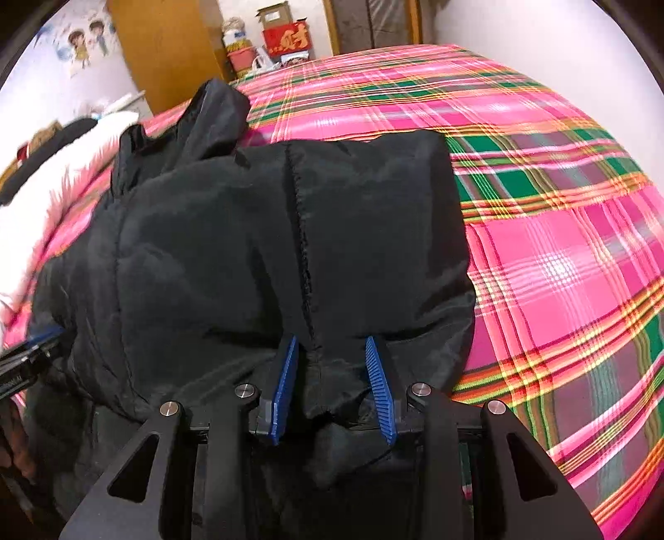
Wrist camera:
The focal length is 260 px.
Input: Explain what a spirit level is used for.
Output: It is used to check whether a surface is perfectly horizontal or vertical.
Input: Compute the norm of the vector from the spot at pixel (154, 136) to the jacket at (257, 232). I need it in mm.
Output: 837 millimetres
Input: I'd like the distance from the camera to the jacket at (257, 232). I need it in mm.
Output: 116 millimetres
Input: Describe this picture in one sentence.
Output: Black gripper jaws with blue pads are at a dark, padded garment lying on a bed with a bright pink plaid cover, with boxes and a wooden cabinet in the background.
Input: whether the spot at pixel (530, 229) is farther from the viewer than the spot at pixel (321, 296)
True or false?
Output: true
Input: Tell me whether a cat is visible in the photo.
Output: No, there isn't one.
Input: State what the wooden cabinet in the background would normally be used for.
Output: Storing clothes or household items.
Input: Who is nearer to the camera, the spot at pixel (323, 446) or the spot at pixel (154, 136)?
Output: the spot at pixel (323, 446)
